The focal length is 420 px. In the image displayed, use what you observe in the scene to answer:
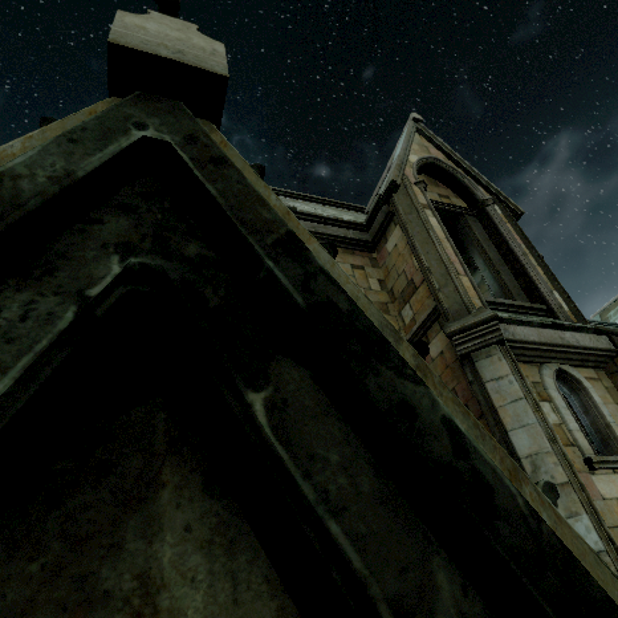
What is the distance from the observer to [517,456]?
648 cm

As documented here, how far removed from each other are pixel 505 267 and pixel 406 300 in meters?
3.16

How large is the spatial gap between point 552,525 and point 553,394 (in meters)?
8.02

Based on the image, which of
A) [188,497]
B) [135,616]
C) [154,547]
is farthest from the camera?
[188,497]

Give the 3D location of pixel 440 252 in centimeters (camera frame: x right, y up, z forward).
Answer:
(299, 124, 977)

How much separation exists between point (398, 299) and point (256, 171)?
9530mm

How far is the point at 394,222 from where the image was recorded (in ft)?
38.6

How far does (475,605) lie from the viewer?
0.95 meters

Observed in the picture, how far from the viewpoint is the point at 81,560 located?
1046 millimetres

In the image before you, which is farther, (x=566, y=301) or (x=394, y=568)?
(x=566, y=301)

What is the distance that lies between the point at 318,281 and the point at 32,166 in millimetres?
903

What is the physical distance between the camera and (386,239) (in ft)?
39.6

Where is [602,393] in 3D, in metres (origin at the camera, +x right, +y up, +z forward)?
(6.01, -1.74, 8.56)

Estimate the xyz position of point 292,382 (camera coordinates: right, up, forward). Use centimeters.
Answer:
(-5, -22, 121)

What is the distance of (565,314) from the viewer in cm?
992

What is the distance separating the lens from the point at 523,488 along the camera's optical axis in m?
1.11

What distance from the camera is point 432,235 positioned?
10228 mm

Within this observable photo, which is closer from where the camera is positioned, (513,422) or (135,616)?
(135,616)

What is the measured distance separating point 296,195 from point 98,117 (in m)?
15.6

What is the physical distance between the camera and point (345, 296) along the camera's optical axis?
135 centimetres

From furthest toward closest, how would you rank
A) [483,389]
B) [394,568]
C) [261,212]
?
[483,389] > [261,212] > [394,568]

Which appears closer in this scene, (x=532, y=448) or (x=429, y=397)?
(x=429, y=397)

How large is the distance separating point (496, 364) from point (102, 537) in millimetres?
7418
